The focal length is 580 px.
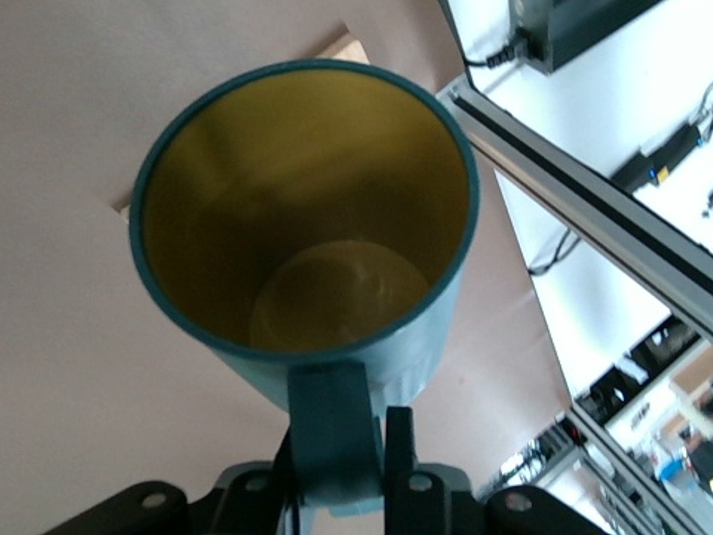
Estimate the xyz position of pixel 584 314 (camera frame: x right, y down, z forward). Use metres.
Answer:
(0.476, 0.097, 1.180)

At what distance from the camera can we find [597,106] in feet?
2.44

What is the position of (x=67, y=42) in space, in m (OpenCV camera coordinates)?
(-0.187, -0.146, 0.375)

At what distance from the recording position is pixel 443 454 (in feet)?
4.00

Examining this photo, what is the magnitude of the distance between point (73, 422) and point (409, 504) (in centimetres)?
58.2

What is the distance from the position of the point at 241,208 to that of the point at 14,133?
30.4 cm

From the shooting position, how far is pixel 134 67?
408mm

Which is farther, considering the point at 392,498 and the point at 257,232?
the point at 257,232

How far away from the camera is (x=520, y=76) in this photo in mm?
627

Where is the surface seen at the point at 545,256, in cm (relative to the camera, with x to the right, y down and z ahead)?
(30.8, -1.8, 92.0)

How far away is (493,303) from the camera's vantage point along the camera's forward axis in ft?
3.04

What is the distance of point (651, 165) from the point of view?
0.90 meters

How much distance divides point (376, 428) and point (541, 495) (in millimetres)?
36

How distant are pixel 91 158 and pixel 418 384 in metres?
0.36

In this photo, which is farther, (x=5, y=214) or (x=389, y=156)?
(x=5, y=214)

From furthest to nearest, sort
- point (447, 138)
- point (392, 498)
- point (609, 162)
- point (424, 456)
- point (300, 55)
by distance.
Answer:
point (424, 456) → point (609, 162) → point (300, 55) → point (447, 138) → point (392, 498)

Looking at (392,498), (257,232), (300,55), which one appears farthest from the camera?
(300,55)

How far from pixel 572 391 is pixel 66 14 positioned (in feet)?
4.73

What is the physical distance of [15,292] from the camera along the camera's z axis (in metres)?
0.47

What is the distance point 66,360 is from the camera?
54.4cm

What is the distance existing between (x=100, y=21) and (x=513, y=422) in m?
1.22

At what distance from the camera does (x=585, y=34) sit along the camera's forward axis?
55.8 cm

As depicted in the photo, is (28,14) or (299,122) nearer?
(299,122)
